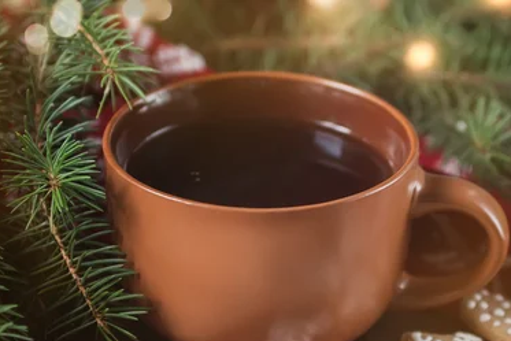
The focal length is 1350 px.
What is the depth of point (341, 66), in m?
0.569
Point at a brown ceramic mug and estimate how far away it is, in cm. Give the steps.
Position in the image: (285, 245)
Edges: (113, 215), (507, 245)
Size in pixels = sqrt((507 - 113)**2 + (245 - 215)**2) = 395 px
Actual size ~ 13.4 cm
Distance from the camera = focal length * actual size / size in pixels = 1350 * 13.4 / 395 = 45.8 cm
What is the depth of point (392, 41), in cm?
56.3
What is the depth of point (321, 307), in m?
0.457
